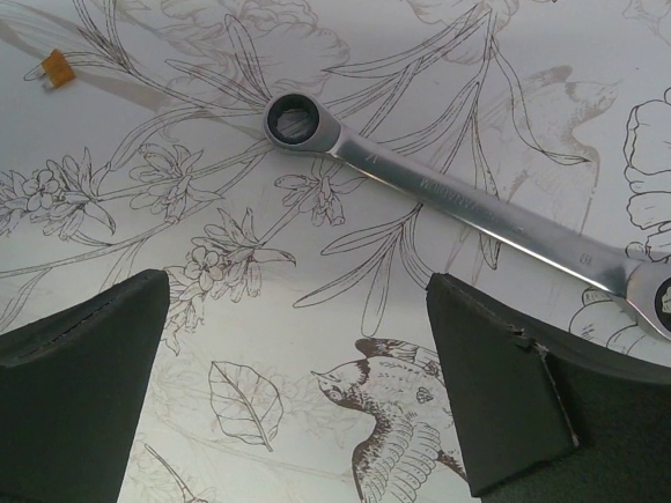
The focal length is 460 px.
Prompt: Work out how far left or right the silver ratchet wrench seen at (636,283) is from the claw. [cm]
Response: Roughly 16 cm right.

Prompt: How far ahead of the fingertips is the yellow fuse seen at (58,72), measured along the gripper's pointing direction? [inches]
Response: Around 6 in forward.

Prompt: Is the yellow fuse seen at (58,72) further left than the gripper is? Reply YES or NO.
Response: YES.

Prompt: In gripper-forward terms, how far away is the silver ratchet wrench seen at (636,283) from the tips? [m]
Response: Something like 0.03 m.

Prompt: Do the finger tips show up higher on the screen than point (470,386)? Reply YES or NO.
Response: YES.

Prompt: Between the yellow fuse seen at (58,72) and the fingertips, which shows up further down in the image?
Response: In the image, the fingertips appear further down.

